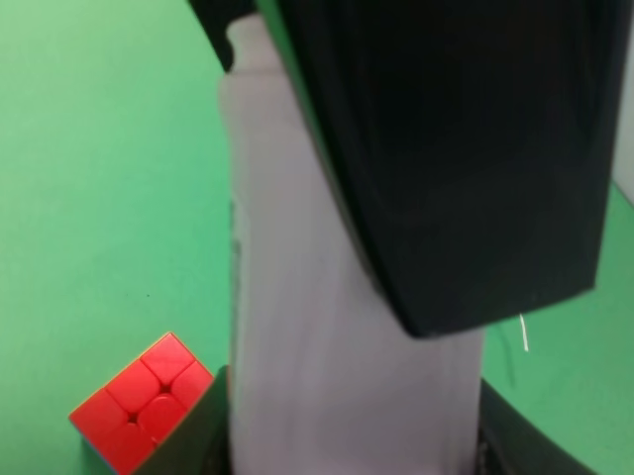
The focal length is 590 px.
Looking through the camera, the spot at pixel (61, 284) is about 0.323 m away.
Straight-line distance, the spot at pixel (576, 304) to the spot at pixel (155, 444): 0.311 m.
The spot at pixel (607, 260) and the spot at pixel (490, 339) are 0.131 m apart.
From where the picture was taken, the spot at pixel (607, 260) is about 0.455 m away.
